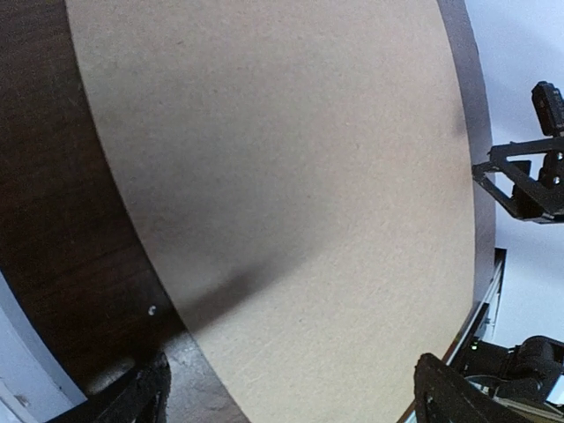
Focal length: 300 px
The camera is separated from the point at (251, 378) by 119 millimetres.
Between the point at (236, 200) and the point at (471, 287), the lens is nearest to the point at (236, 200).
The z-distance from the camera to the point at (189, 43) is 88 millimetres.
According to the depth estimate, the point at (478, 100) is 297 millimetres from the camera.
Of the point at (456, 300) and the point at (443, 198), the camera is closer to the point at (443, 198).
